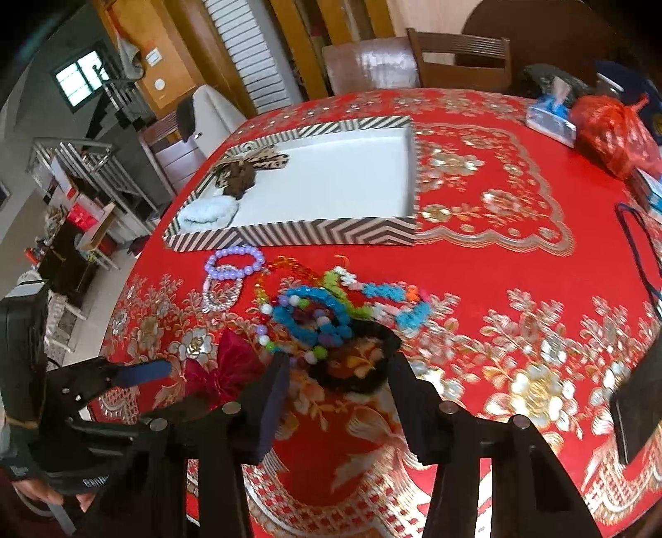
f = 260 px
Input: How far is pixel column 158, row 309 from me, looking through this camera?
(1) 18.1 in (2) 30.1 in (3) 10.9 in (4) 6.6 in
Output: 3
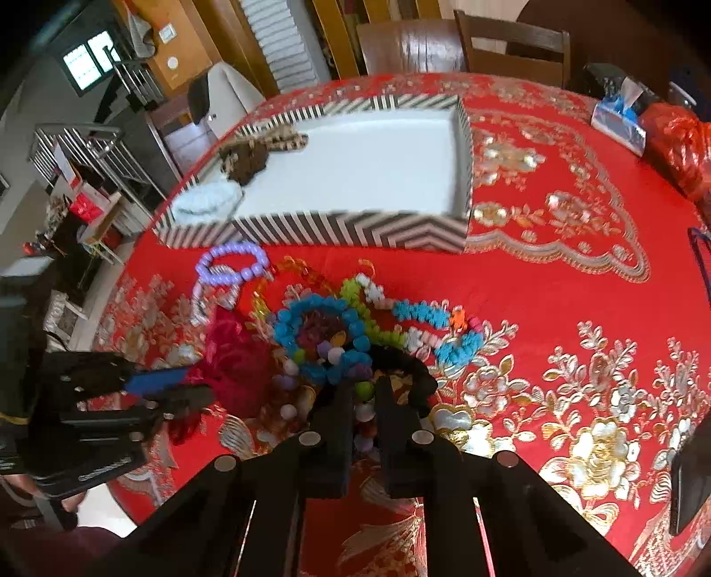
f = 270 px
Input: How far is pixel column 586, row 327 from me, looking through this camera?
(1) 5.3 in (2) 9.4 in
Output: 1
